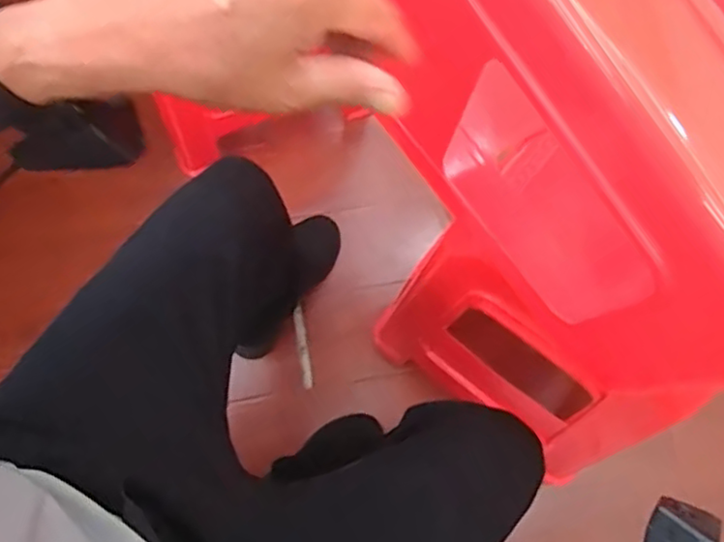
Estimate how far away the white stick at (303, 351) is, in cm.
109.0
